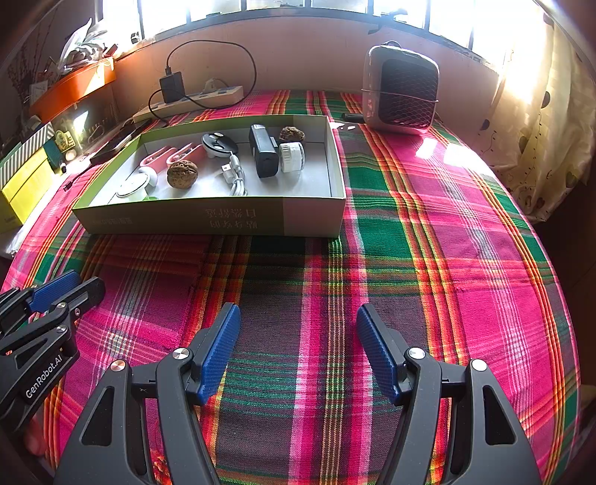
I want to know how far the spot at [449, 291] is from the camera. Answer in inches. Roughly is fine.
Approximately 5 inches
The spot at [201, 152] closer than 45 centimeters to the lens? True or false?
True
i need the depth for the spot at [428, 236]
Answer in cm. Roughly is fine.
Approximately 16 centimeters
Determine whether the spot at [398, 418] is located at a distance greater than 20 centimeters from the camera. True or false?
False
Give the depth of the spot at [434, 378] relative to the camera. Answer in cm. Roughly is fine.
Approximately 6 centimeters
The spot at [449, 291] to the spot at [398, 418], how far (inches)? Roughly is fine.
Approximately 4 inches
